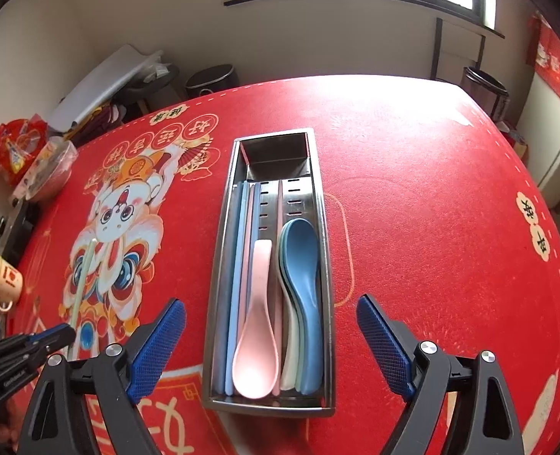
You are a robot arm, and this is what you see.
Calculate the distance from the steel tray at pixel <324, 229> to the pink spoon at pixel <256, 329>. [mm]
100
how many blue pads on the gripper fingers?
two blue pads
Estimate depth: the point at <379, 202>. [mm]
246
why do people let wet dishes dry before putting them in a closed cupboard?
Trapped moisture can cause musty smells and mould.
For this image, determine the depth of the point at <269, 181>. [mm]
285
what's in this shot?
A gripper is over a table with a red patterned cover, where a long metal tray holds spoons and chopstick-like sticks in pastel colours.
